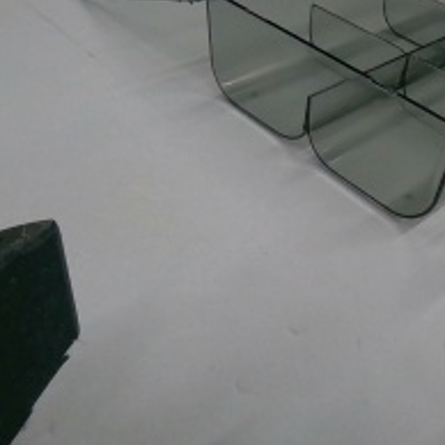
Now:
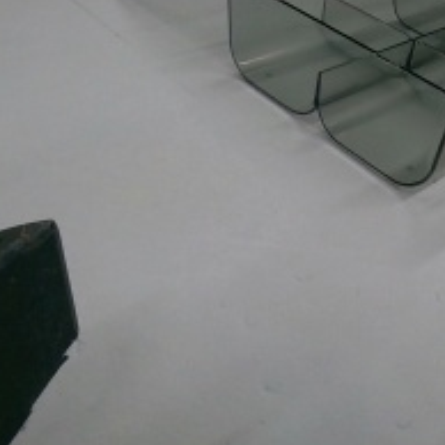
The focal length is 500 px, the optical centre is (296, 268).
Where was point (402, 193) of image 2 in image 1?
[402, 226]
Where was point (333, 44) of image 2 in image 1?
[320, 60]
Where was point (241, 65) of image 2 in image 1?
[224, 85]
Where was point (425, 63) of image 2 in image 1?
[419, 78]
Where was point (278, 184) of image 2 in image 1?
[268, 220]
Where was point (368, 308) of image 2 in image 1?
[370, 363]
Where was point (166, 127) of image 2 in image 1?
[144, 158]
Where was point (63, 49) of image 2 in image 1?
[31, 72]
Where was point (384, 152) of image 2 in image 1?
[381, 181]
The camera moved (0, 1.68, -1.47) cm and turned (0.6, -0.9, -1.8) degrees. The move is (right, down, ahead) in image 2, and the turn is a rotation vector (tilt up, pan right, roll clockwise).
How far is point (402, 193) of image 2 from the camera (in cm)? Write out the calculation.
Match in image 1: (402, 226)
Lens distortion: small
With the camera's turn undone = (402, 226) rotated by (-0.6, 0.9, 1.8) degrees = (411, 235)
Disparity in y = 235 - 193 = 42 px
Pixels from centre = 235 - 268 = -33 px
Depth = (focal length * move down - pixels from centre * move ahead) / disparity = (500 * 1.68 - (-33) * (-1.47)) / 42 = (840 - 48.51) / 42 = 791.49 / 42 = 18.8 cm
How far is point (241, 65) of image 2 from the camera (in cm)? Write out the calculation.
Match in image 1: (224, 85)
Lens distortion: small
With the camera's turn undone = (224, 85) rotated by (-0.6, 0.9, 1.8) degrees = (238, 89)
Disparity in y = 89 - 65 = 24 px
Pixels from centre = 89 - 268 = -179 px
Depth = (focal length * move down - pixels from centre * move ahead) / disparity = (500 * 1.68 - (-179) * (-1.47)) / 24 = (840 - 263.13) / 24 = 576.87 / 24 = 24.0 cm
